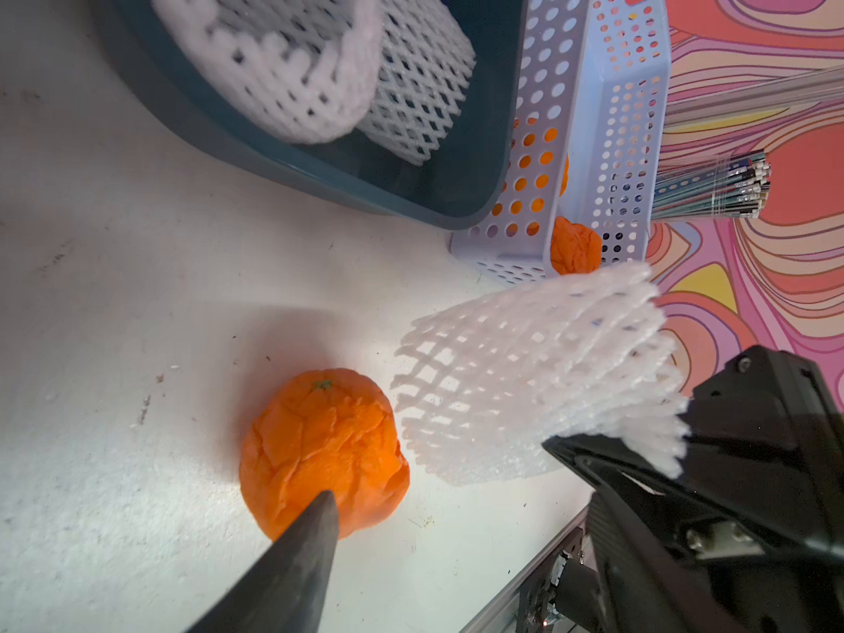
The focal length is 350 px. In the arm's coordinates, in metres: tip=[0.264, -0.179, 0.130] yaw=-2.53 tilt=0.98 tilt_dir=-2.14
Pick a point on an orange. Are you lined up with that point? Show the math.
Orange: pixel (322, 442)
Going straight down, the gripper lands at: (307, 431)
Offset right in the image: about 0.003 m
Offset up in the image: about -0.005 m
Image right, in the arm's axes = (cos(yaw), sin(yaw)) = (cos(-2.53), sin(-2.53)) = (-0.819, -0.574)
Image up, in the arm's axes = (-sin(yaw), cos(yaw)) = (0.574, -0.819)
Move = offset right * image right + offset up * image up = 0.003 * (-0.819, -0.574) + (-0.005) * (0.574, -0.819) = (-0.005, 0.002) m
Goal = tip + move = (0.264, -0.179) + (-0.005, 0.002) = (0.259, -0.177) m
Distance to move = sqrt((-0.005)^2 + 0.002^2) = 0.005 m
Lined up (within 0.02 m)? 0.005 < 0.02, so yes
